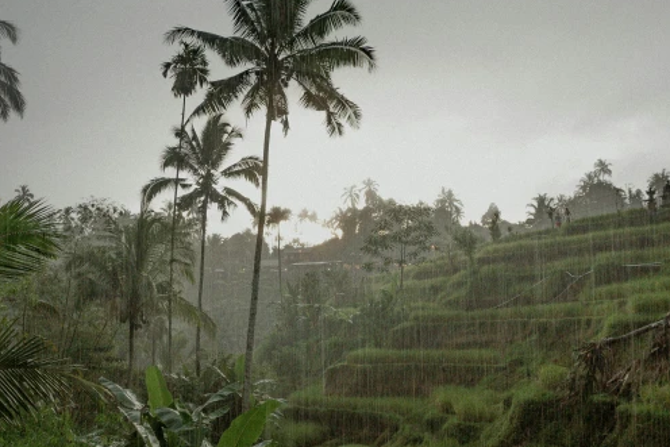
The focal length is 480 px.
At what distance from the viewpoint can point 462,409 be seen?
12682mm

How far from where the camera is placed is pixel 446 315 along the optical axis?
76.3 feet

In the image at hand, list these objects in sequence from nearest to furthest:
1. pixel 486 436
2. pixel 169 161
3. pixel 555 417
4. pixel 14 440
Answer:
pixel 14 440 → pixel 555 417 → pixel 486 436 → pixel 169 161

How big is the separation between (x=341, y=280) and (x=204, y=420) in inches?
1100

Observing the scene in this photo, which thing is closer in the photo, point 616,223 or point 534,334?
point 534,334

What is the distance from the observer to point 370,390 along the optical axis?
18.7 meters

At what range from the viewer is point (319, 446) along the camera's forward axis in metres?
14.9

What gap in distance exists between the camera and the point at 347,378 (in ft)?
64.4

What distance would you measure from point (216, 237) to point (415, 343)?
3847 cm

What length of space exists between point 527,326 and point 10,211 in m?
18.0

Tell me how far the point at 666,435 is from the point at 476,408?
615 cm

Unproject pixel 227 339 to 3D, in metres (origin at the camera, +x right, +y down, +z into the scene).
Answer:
(-9.64, 10.45, 42.35)

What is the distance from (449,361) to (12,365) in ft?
52.5

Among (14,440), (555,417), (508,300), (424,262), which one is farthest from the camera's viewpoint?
(424,262)

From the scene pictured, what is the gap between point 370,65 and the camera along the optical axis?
38.7 ft

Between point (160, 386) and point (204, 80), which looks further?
point (204, 80)

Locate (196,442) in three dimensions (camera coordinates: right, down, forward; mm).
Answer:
(-1527, 2417, 5173)

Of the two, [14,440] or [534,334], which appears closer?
[14,440]

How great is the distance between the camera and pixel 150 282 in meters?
16.4

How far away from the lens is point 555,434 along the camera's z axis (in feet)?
28.6

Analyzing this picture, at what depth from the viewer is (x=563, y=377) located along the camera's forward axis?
9.63m

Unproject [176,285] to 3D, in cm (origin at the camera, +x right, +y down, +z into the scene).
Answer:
(-892, 351, 2657)

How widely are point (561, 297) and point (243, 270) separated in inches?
1449
